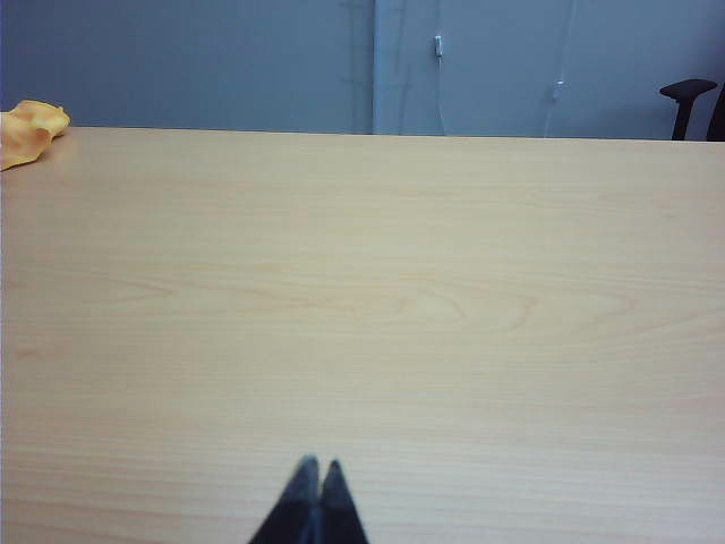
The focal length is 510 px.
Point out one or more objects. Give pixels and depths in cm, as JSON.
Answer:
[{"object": "orange cloth", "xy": [28, 127], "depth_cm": 55.6}]

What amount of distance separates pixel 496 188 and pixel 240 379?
0.342m

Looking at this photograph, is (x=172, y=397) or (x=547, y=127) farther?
(x=547, y=127)

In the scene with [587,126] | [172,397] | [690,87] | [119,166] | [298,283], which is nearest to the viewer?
[172,397]

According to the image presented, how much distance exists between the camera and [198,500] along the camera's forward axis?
23.8cm

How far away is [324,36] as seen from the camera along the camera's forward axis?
5.317 feet

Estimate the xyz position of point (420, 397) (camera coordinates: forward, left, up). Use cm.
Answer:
(29.2, -2.8, -7.0)

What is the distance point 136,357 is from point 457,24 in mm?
1574

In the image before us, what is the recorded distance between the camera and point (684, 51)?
159.0cm

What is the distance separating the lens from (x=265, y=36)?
5.327ft

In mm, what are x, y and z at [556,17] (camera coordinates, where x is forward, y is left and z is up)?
(1572, -561, 778)

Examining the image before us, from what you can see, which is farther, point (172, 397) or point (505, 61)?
point (505, 61)

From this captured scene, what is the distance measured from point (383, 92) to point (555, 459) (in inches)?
63.21

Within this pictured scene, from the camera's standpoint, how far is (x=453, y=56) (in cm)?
164.4

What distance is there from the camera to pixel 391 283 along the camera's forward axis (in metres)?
0.386

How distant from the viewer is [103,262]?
40.1 cm

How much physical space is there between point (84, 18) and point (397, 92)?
3.279ft

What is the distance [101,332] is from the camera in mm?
333
